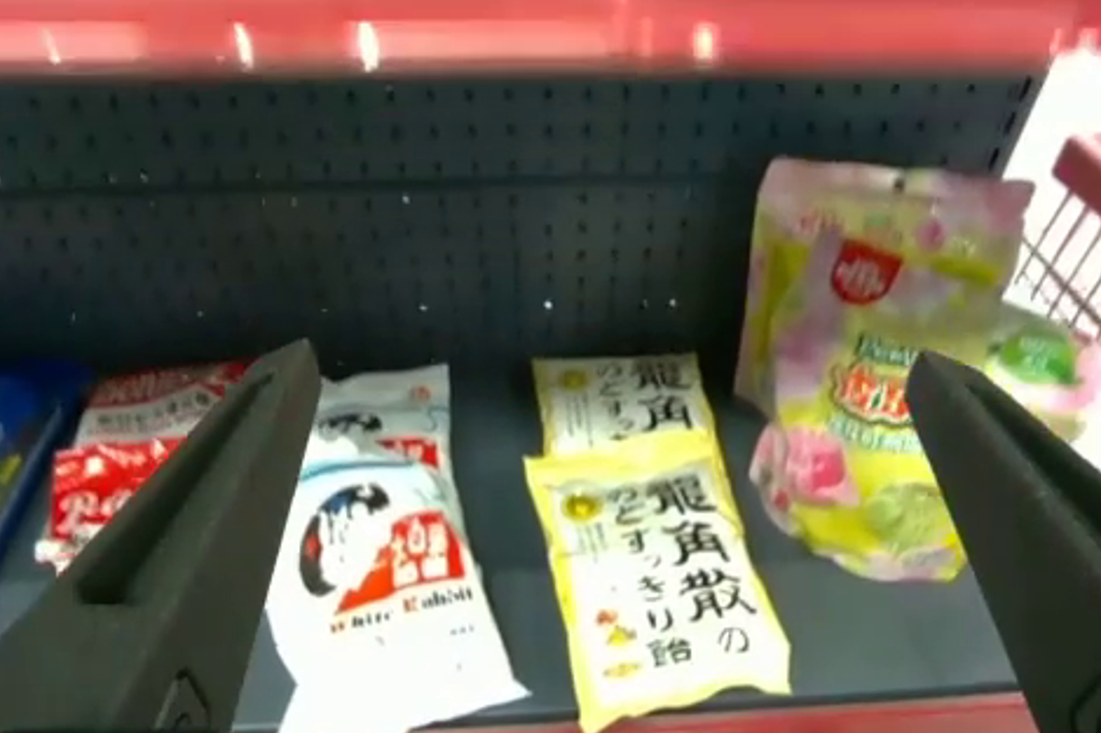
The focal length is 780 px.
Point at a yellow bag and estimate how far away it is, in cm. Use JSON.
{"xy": [673, 628], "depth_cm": 41.8}
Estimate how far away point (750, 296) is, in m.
0.500
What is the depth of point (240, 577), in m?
0.097
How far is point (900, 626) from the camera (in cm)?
44.6
